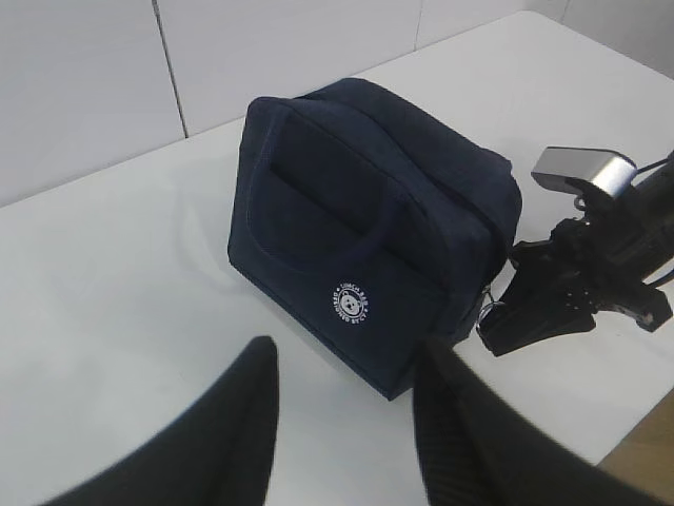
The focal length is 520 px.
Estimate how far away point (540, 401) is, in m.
0.46
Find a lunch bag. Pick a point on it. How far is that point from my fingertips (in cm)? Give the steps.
Where the fingertips would meet: pixel (348, 389), depth ~ 12.0 cm
Lunch bag: pixel (358, 233), depth ~ 38.6 cm
Ahead = object depth - fingertip depth = 38.6 - 12.0 = 26.6 cm
Right of the fingertips ~ 1.3 cm
Down from the fingertips ~ -3.7 cm
Distance = sqrt(ahead**2 + right**2 + down**2) = sqrt(26.6**2 + 1.3**2 + (-3.7)**2) = 26.9 cm
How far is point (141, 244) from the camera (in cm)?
56.1
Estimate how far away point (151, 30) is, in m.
0.56
